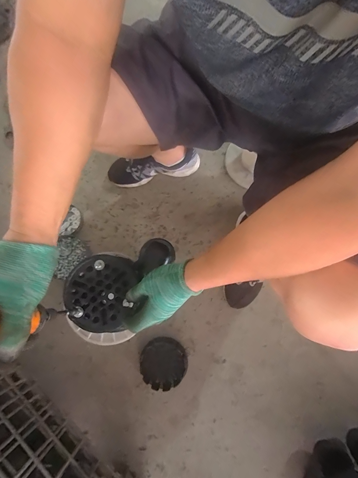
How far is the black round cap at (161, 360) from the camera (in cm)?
67.6
